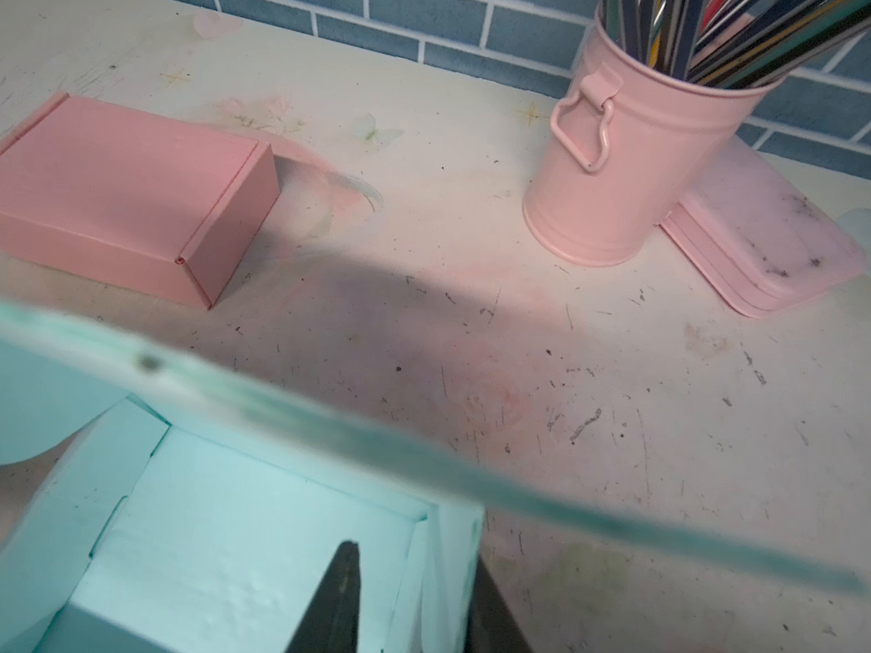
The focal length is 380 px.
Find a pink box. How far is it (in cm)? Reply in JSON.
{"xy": [121, 195], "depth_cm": 22.3}
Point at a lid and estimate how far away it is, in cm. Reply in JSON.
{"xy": [781, 239], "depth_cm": 24.9}
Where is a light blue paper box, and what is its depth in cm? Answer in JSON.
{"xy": [165, 552], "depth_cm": 17.5}
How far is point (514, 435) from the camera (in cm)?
21.3
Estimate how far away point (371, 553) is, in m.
0.179
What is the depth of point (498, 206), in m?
0.295
